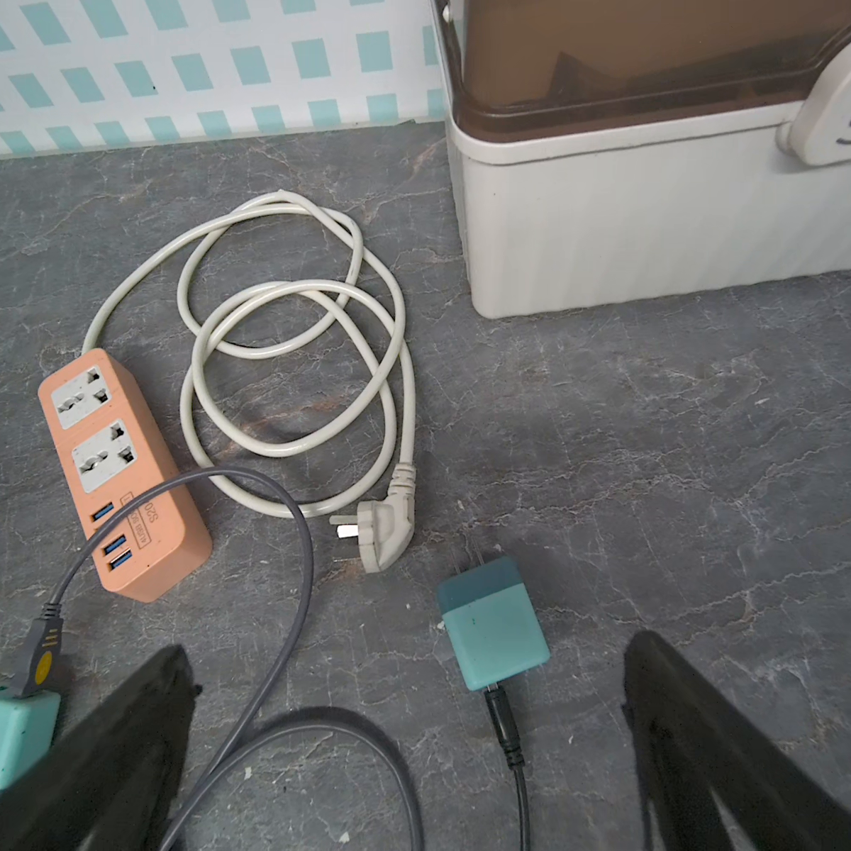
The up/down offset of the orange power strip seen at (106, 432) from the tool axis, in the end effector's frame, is 5.4 cm down.
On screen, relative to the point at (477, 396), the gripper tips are lower.
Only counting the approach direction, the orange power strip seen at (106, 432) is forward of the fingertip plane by 19.5 cm.
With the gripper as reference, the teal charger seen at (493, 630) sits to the right.
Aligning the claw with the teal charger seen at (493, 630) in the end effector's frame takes 4.2 cm to the right and 9.5 cm down.
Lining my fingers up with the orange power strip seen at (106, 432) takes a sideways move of 18.4 cm to the left.
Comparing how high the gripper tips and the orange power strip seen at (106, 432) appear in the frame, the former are lower.
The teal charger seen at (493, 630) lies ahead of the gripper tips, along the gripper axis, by 9.3 cm.
